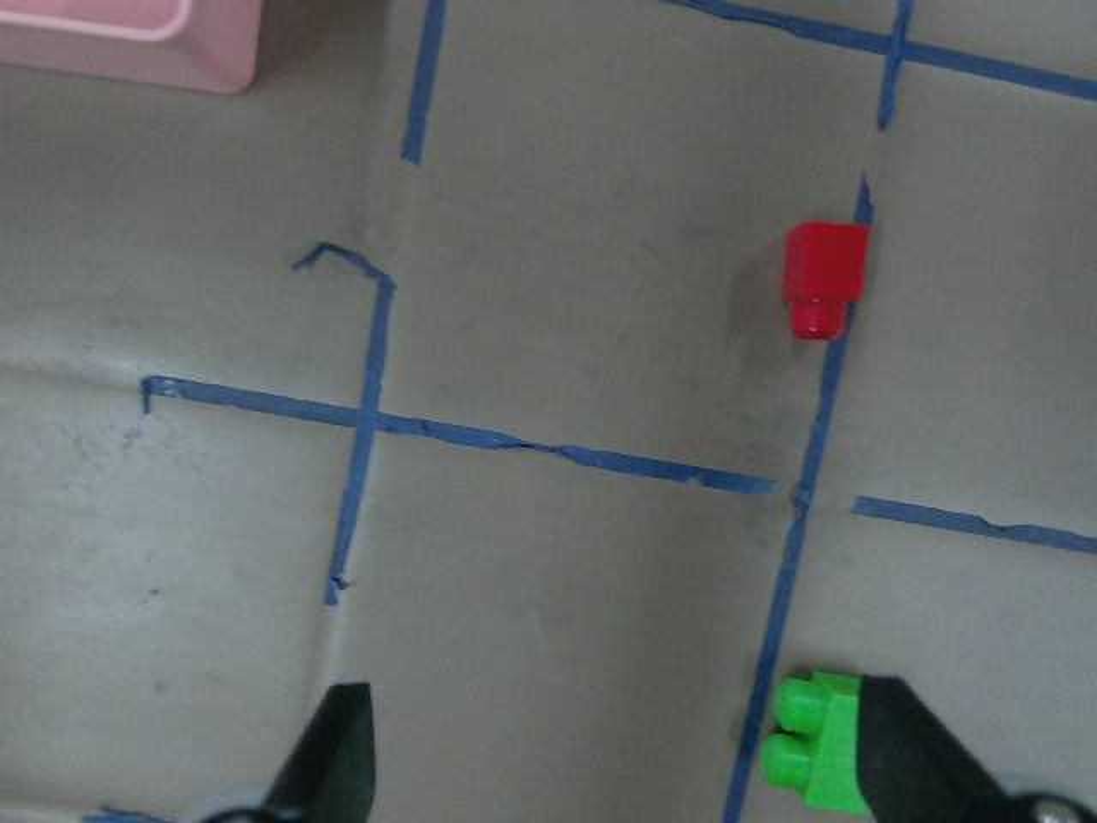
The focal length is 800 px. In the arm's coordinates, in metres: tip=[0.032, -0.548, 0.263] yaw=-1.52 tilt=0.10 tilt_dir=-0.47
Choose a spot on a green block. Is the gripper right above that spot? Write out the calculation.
Green block: pixel (809, 758)
Spot straight below the gripper: (551, 509)
Offset right in the picture ≈ 0.131 m
Offset up in the picture ≈ -0.133 m
Picture right, in the arm's axes = (cos(yaw), sin(yaw)) = (cos(-1.52), sin(-1.52)) = (0.051, -0.999)
Picture up, in the arm's axes = (-sin(yaw), cos(yaw)) = (0.999, 0.051)
Move = offset right × picture right + offset up × picture up = 0.131 × (0.051, -0.999) + (-0.133) × (0.999, 0.051) = (-0.126, -0.138) m
Goal = tip + move = (0.032, -0.548) + (-0.126, -0.138) = (-0.094, -0.686) m
Distance to move = √((-0.126)² + (-0.138)²) = 0.187 m
Lined up (within 0.02 m)? 0.187 ≥ 0.02, so no
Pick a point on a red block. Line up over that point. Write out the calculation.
Red block: pixel (825, 252)
Spot straight below the gripper: (551, 509)
Offset right in the picture ≈ 0.135 m
Offset up in the picture ≈ 0.127 m
Picture right, in the arm's axes = (cos(yaw), sin(yaw)) = (cos(-1.52), sin(-1.52)) = (0.051, -0.999)
Picture up, in the arm's axes = (-sin(yaw), cos(yaw)) = (0.999, 0.051)
Move = offset right × picture right + offset up × picture up = 0.135 × (0.051, -0.999) + 0.127 × (0.999, 0.051) = (0.134, -0.128) m
Goal = tip + move = (0.032, -0.548) + (0.134, -0.128) = (0.166, -0.676) m
Distance to move = √(0.134² + (-0.128)²) = 0.185 m
Lined up before moving (within 0.02 m)? 0.185 ≥ 0.02, so no
